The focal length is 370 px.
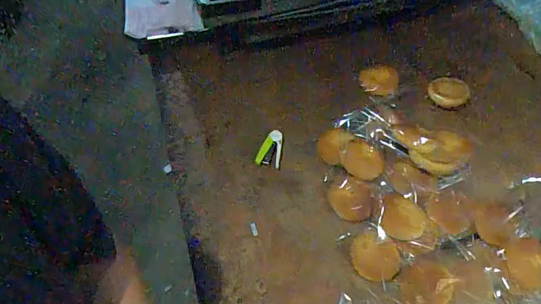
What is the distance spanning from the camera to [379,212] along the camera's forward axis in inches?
28.49

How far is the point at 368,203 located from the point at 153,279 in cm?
42.6

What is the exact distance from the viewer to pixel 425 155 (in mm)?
756

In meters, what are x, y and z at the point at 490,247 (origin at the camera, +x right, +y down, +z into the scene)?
(0.419, 0.183, 0.704)

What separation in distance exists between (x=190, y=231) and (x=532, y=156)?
2.414ft

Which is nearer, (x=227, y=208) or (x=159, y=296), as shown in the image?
(x=159, y=296)

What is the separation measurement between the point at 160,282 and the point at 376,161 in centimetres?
49.6

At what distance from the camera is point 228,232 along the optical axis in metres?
0.710

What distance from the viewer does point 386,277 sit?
0.672 m

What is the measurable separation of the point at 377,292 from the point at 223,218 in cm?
31.3

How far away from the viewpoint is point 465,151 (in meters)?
0.773

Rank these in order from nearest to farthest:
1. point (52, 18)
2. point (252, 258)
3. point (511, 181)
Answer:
point (52, 18) < point (252, 258) < point (511, 181)

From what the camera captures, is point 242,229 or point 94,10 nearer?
point 94,10

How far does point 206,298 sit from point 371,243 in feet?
1.045

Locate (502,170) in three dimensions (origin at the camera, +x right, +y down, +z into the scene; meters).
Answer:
(0.515, 0.041, 0.820)

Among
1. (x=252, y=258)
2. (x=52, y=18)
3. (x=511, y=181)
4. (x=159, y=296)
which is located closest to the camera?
(x=52, y=18)

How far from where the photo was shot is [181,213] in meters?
0.692

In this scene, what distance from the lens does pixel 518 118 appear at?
778 millimetres

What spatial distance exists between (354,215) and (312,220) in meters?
0.084

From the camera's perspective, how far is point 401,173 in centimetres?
77.7

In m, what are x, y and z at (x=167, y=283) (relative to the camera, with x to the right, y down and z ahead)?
(-0.178, 0.227, 0.637)

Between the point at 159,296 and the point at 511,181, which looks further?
the point at 511,181

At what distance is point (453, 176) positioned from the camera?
77.7cm
